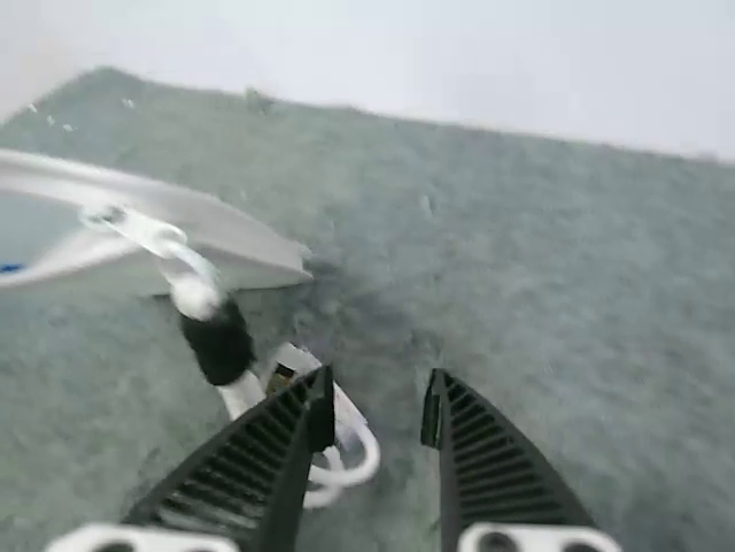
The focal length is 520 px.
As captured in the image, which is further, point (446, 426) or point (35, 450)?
point (35, 450)

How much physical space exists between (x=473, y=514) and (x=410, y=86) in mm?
471

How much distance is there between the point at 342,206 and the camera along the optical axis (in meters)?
0.43

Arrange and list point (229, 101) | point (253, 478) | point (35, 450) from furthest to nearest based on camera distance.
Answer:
point (229, 101)
point (35, 450)
point (253, 478)

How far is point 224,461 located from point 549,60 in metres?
0.44

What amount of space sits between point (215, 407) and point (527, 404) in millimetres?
178

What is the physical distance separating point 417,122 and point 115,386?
342mm

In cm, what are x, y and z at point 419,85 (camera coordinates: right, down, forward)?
(4.0, -18.1, 49.3)

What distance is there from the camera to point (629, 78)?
1.389 ft

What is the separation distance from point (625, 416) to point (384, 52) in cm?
36.7

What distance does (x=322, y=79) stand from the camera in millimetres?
528

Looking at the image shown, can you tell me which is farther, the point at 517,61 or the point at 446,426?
the point at 517,61

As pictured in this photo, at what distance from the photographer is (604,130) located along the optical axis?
460 mm

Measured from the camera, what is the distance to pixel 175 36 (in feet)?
1.80

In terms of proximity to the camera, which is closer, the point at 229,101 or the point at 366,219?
the point at 366,219

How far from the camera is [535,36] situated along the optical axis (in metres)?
0.42

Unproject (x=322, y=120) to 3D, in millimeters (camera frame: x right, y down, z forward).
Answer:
(-55, -156, 517)

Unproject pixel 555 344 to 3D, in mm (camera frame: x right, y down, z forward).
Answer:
(109, 41, 318)

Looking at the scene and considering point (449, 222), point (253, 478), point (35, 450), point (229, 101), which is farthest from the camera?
point (229, 101)

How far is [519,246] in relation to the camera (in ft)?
1.24

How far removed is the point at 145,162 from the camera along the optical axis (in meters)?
0.50

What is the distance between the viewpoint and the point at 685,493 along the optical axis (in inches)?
9.69

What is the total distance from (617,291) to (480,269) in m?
0.09
